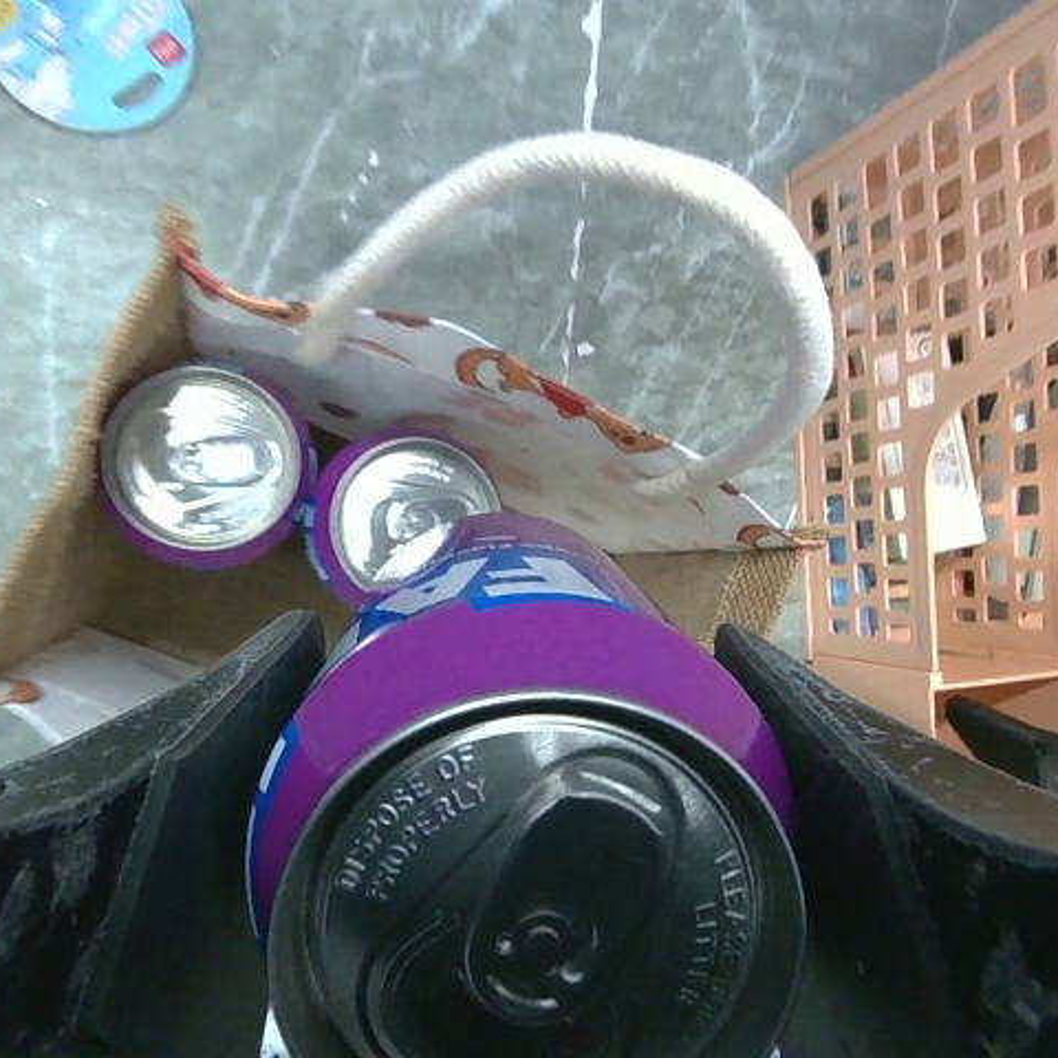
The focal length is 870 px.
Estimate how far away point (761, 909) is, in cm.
9.0
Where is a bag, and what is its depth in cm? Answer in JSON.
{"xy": [710, 560], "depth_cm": 30.8}
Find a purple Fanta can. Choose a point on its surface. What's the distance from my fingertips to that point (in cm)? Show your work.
Where the fingertips would meet: at (542, 643), depth ≈ 14.9 cm
Purple Fanta can: at (521, 854), depth ≈ 8.5 cm
Forward = object depth − fingertip depth = 8.5 − 14.9 = -6.4 cm
Right of the fingertips ≈ -0.3 cm
Down from the fingertips ≈ 1.3 cm
Total distance = √(forward² + right² + down²) = √((-6.4)² + (-0.3)² + 1.3²) = 6.5 cm
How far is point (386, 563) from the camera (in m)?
0.27
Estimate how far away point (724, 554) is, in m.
0.30
